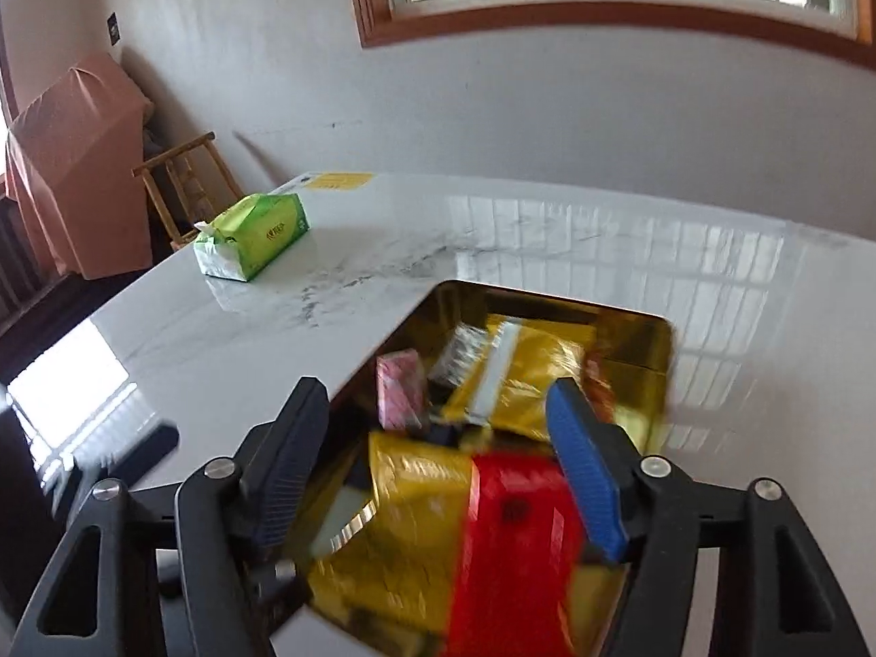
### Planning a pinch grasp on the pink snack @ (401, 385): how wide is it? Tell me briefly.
Around 26 mm across.

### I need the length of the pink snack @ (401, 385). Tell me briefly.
Maybe 45 mm.

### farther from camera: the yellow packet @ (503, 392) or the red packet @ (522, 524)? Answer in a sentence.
The more distant is the yellow packet.

